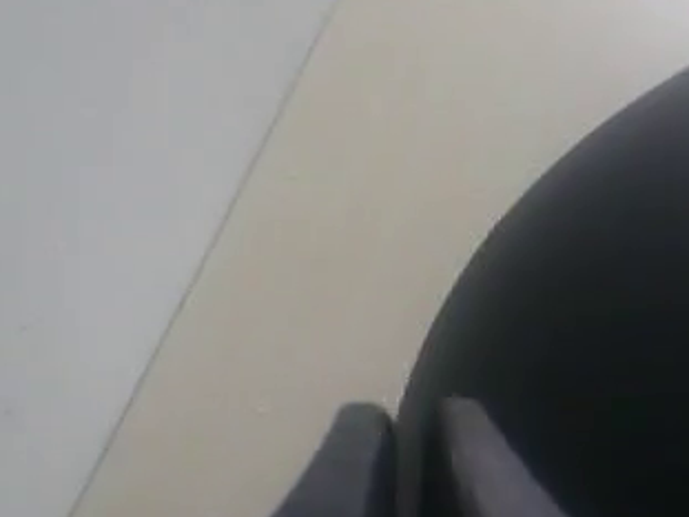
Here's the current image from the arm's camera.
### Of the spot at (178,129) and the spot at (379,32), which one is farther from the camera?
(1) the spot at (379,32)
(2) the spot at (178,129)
1

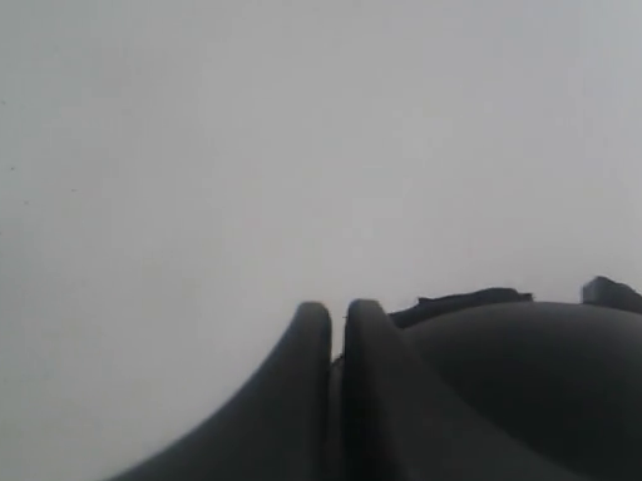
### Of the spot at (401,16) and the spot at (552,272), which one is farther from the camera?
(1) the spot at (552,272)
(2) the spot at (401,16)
1

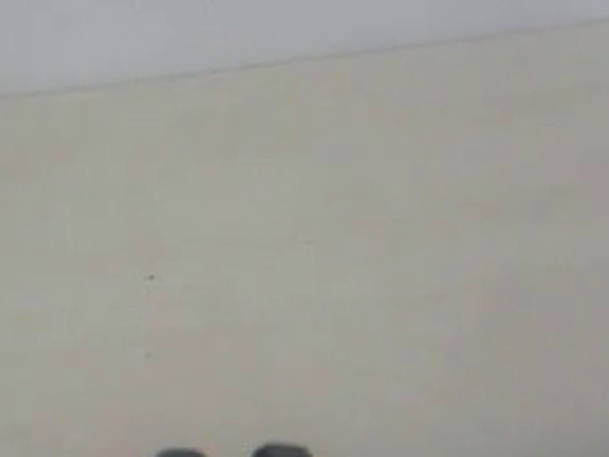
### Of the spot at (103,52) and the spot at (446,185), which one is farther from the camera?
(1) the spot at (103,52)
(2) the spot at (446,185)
1

